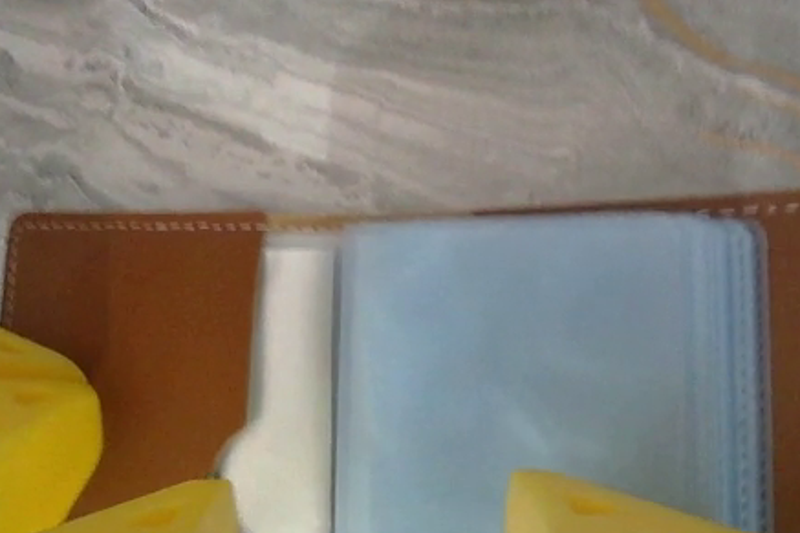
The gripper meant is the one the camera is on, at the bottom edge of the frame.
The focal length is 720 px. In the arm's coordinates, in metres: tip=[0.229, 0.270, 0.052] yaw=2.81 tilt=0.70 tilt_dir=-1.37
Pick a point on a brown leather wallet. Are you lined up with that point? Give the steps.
Brown leather wallet: at (143, 297)
Spot straight below the gripper: (428, 478)
Error right in the image ≈ -0.066 m
Error up in the image ≈ 0.032 m
Image right, in the arm's axes = (cos(yaw), sin(yaw)) = (cos(2.81), sin(2.81)) = (-0.946, 0.326)
Image up, in the arm's axes = (-sin(yaw), cos(yaw)) = (-0.326, -0.946)
Move = error right · image right + error up · image up = -0.066 · (-0.946, 0.326) + 0.032 · (-0.326, -0.946) = (0.052, -0.052) m
Target = tip + move = (0.229, 0.270) + (0.052, -0.052) = (0.281, 0.218) m
Length of the move = √(0.052² + (-0.052)²) = 0.074 m
Lined up (within 0.02 m)? 0.074 ≥ 0.02, so no
